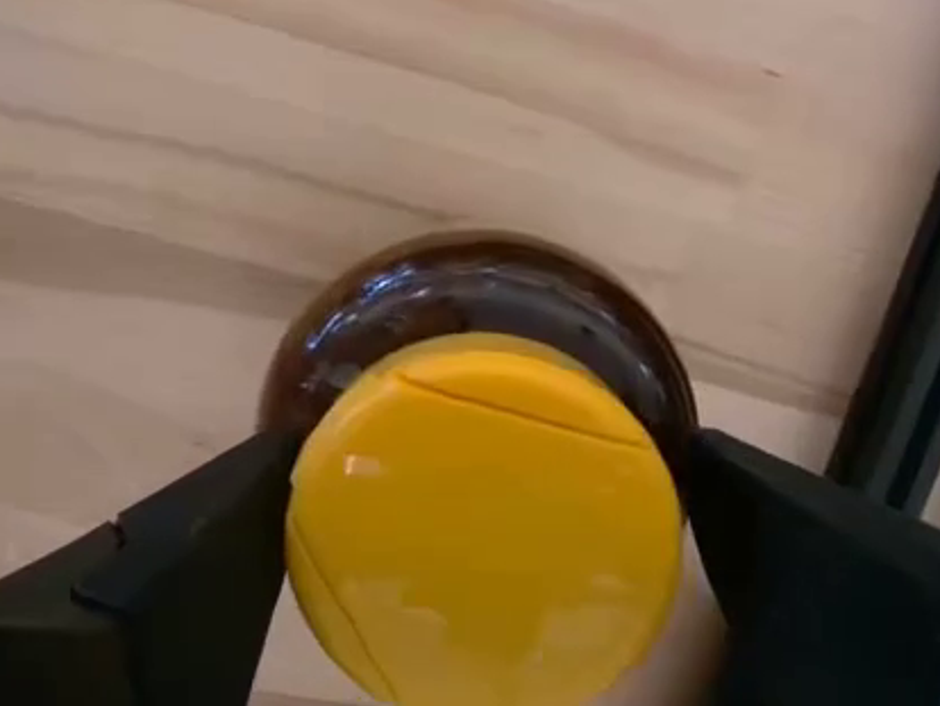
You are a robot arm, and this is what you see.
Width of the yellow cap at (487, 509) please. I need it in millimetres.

50 millimetres

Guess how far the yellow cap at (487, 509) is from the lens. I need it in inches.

3.5 inches

